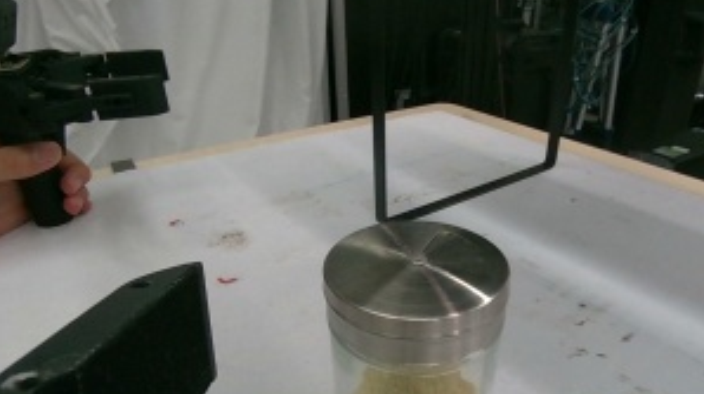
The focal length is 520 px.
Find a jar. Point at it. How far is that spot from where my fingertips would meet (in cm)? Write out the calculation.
Where the fingertips would meet: pixel (453, 278), depth: about 11.2 cm
Jar: pixel (414, 366), depth: about 12.3 cm
Forward = object depth - fingertip depth = 12.3 - 11.2 = 1.1 cm
Right of the fingertips: about -0.8 cm
Down from the fingertips: about 2.2 cm
Straight-line distance = sqrt(forward^2 + right^2 + down^2) = sqrt(1.1^2 + (-0.8)^2 + 2.2^2) = 2.6 cm
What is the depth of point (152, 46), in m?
1.49
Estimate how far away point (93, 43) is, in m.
1.33
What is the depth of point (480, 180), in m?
0.45
